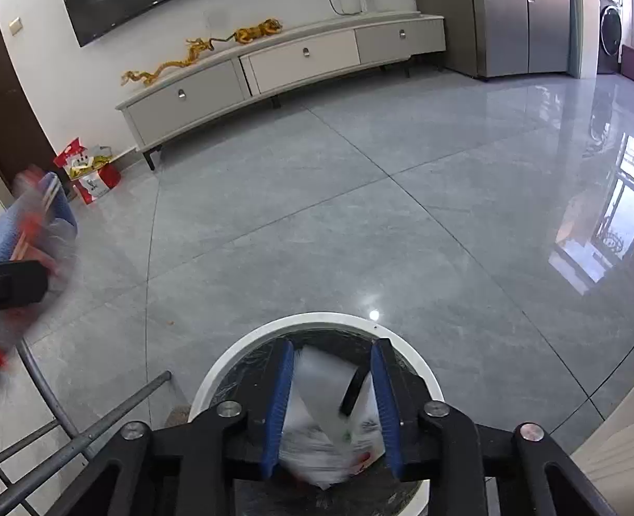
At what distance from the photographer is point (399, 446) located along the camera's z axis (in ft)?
0.215

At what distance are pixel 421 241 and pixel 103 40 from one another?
5.915 ft

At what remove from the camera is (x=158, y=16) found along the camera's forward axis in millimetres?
1147

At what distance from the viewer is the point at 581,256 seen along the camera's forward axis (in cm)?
56.3

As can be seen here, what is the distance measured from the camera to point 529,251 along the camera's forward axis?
614 millimetres

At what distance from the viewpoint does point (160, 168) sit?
1427 millimetres

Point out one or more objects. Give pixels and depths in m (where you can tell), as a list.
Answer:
- bin (216,375): 0.300 m
- white printed wrapper (324,412)
- TV cabinet (283,64): 1.349 m

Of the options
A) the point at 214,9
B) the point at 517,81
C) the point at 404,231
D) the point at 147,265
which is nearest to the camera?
the point at 404,231

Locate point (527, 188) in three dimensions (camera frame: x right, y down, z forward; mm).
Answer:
(596, -202, 756)

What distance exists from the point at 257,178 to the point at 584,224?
103.3 cm

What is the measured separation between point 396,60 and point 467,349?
1.589 meters

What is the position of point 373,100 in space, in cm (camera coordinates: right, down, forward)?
(26.3, -76.1, 139.7)

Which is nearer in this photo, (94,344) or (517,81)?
(94,344)

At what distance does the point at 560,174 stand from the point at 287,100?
4.631ft

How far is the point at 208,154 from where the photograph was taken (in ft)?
4.472

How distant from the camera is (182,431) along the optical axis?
69 mm

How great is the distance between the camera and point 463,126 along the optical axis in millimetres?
1072

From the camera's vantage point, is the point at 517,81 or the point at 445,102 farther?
the point at 517,81
